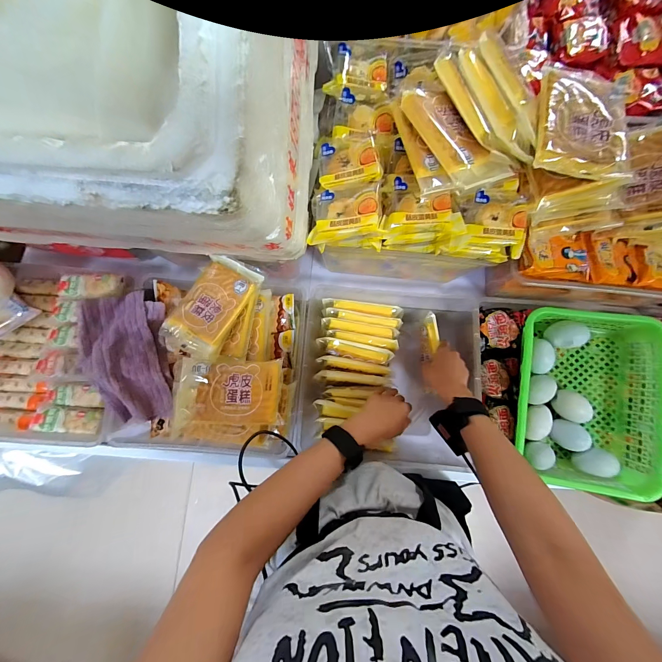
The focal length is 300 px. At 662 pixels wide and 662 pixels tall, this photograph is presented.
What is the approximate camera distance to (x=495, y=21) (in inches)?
17.41

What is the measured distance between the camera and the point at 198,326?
463 millimetres

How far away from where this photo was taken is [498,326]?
53.9cm

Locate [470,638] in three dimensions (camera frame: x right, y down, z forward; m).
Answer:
(0.087, 0.192, 0.186)

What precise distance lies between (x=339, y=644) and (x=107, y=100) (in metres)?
0.365

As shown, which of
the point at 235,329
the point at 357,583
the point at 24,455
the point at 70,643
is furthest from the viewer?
the point at 70,643

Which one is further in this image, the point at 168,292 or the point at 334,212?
the point at 168,292

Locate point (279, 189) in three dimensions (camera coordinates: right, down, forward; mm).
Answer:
(-41, -114, 241)

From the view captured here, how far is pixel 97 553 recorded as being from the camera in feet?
4.756

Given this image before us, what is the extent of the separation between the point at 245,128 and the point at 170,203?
0.187 ft

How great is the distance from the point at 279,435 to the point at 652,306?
722 millimetres

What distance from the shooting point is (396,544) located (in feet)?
0.924

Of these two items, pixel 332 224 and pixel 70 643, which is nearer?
pixel 332 224

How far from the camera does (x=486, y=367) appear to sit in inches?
21.96

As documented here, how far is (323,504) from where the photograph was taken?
374 millimetres

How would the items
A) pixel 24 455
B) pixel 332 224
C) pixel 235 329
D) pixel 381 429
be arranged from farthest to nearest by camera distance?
pixel 24 455, pixel 235 329, pixel 381 429, pixel 332 224

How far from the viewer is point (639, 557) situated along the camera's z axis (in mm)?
1227

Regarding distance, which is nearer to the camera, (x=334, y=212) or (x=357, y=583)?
(x=357, y=583)

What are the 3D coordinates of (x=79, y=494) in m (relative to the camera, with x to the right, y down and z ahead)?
(-0.707, 0.459, 0.839)

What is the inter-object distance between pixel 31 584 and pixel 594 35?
2.504 meters

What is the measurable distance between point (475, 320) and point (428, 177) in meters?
0.268

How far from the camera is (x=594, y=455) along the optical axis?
1.618 ft

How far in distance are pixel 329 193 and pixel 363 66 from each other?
0.669 feet
